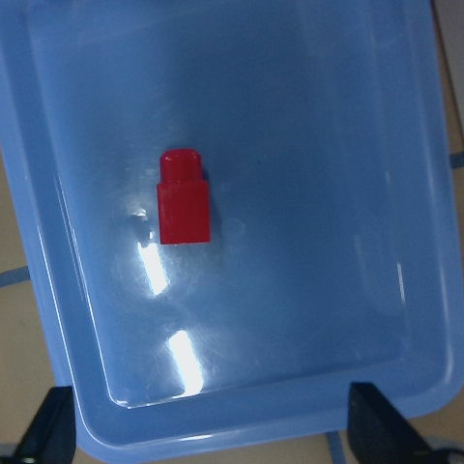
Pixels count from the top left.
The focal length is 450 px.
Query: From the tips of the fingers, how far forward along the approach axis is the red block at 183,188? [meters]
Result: 0.118
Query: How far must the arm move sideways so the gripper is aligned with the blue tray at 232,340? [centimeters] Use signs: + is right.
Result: 2.7
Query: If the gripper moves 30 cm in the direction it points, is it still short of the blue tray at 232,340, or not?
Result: No
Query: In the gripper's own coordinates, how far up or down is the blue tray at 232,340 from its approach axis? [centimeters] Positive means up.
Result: -3.4
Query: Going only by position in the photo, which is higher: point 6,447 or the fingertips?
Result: The fingertips
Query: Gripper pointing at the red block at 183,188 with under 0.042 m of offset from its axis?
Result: No
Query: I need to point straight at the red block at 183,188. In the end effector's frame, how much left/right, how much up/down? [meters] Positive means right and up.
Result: (-0.008, 0.072)
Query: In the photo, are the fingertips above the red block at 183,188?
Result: No
